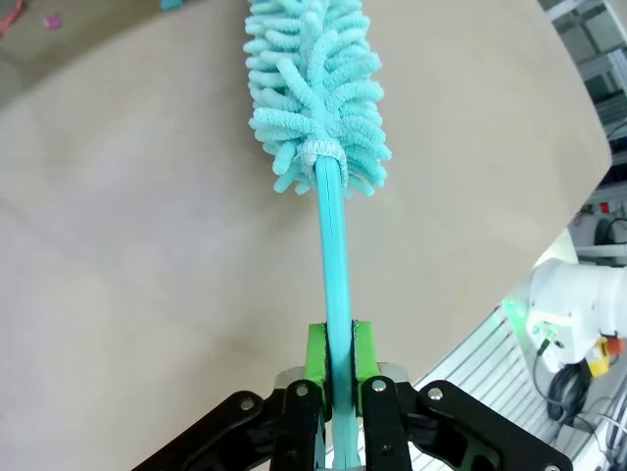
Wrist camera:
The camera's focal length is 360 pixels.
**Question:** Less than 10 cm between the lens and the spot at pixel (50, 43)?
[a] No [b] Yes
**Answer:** a

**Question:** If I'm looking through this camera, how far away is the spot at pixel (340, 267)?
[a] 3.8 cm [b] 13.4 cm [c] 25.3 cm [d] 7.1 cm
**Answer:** b

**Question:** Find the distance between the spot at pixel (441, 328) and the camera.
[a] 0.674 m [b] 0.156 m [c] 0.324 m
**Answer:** c

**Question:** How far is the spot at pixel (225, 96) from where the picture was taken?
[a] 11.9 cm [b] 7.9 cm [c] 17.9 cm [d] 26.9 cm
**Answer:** d

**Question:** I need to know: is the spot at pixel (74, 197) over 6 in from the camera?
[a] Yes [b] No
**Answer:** a

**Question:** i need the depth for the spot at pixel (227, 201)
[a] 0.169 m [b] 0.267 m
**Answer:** b

